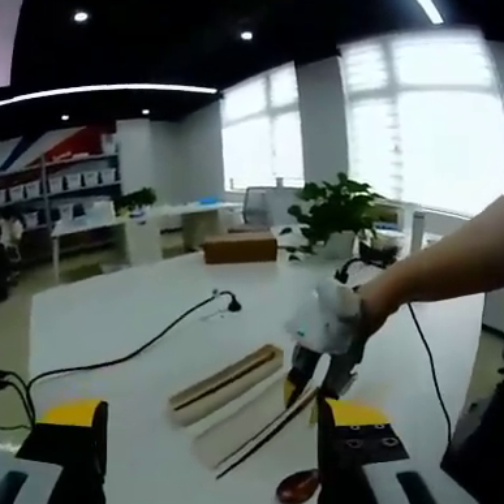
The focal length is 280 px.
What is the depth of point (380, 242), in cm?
108.7
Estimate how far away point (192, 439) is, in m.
0.35
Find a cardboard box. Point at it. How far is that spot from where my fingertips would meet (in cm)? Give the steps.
Where the fingertips would meet: pixel (217, 382), depth ≈ 12.4 cm
Cardboard box: pixel (255, 245), depth ≈ 111.0 cm
Ahead = object depth - fingertip depth = 111.0 - 12.4 = 98.6 cm
Right of the fingertips ≈ 13.8 cm
Down from the fingertips ≈ -17.7 cm
Total distance = √(ahead² + right² + down²) = √(98.6² + 13.8² + (-17.7)²) = 101.1 cm
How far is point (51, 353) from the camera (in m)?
0.55
